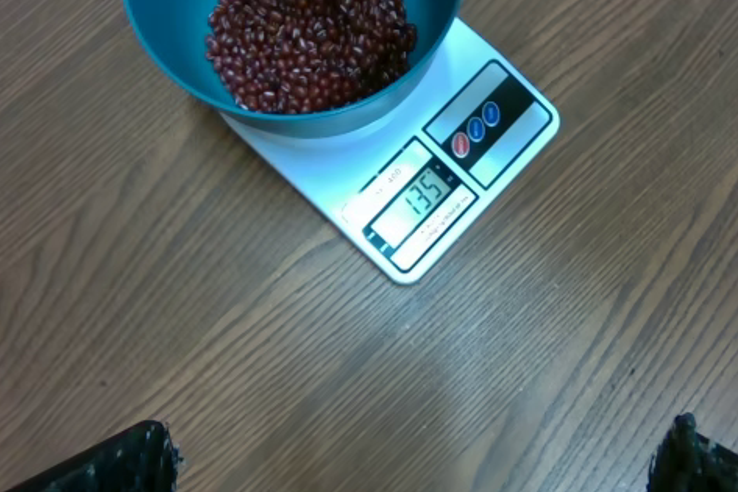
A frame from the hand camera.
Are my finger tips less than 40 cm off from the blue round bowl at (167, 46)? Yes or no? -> Yes.
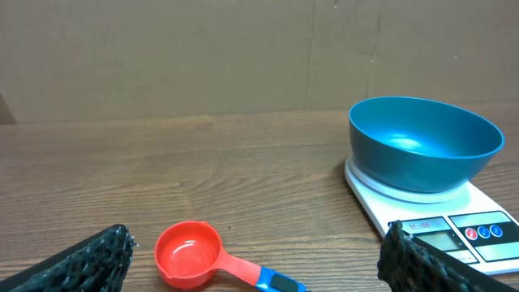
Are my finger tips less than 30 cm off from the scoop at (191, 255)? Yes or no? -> Yes.
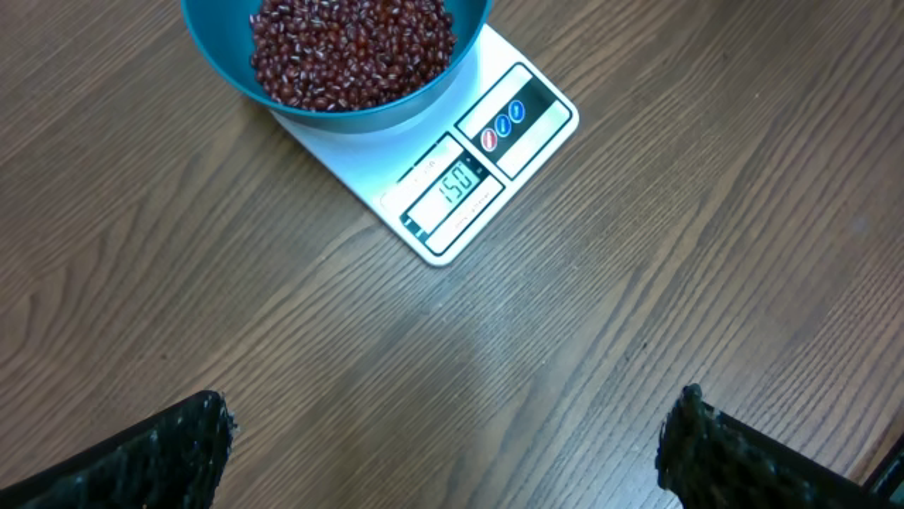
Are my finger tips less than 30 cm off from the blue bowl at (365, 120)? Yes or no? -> Yes.
